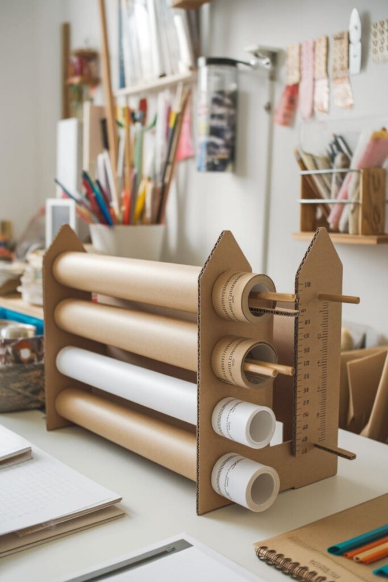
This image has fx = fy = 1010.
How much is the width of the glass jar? ~59 millimetres
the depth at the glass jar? ~1590 millimetres
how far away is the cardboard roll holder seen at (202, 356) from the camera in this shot ~868 millimetres
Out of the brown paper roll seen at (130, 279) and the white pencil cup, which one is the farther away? the white pencil cup
